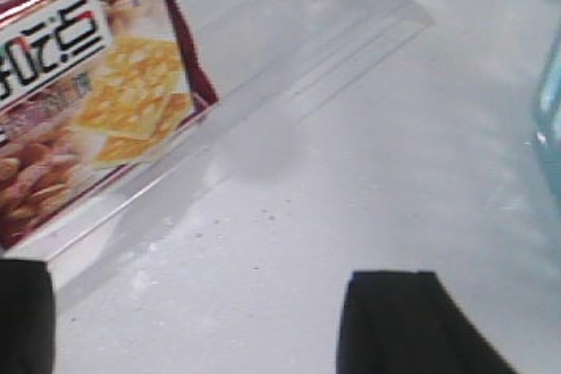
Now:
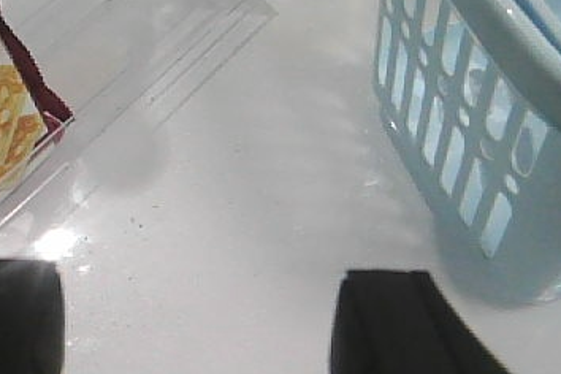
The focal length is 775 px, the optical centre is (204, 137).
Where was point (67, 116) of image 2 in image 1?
[214, 100]
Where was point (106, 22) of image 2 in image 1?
[260, 12]
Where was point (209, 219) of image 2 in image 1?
[343, 222]
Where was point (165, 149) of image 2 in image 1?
[305, 145]
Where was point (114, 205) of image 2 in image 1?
[249, 193]
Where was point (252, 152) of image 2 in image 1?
[394, 161]
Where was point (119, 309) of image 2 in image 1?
[244, 296]
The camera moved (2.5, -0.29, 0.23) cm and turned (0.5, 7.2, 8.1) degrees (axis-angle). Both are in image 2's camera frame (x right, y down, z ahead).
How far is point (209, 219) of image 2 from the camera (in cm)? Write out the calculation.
In image 1: (343, 222)
Lens distortion: small
With the camera's turn undone = (343, 222) rotated by (-0.5, -7.2, -8.1) degrees = (255, 214)
Shift in x = 255 − 209 = 46 px
Pixels from centre = 255 − 204 = 51 px
Depth = (focal length × move right − pixels from centre × move ahead) ÷ shift = (775 × 2.5 − 51 × 0.23) ÷ 46 = (1937.5 − 11.73) ÷ 46 = 1925.77 ÷ 46 = 41.9 cm
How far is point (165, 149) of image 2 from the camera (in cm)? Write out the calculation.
In image 1: (305, 145)
Lens distortion: small
With the camera's turn undone = (305, 145) rotated by (-0.5, -7.2, -8.1) degrees = (208, 144)
Shift in x = 208 − 165 = 43 px
Pixels from centre = 208 − 204 = 4 px
Depth = (focal length × move right − pixels from centre × move ahead) ÷ shift = (775 × 2.5 − 4 × 0.23) ÷ 43 = (1937.5 − 0.92) ÷ 43 = 1936.58 ÷ 43 = 45.0 cm
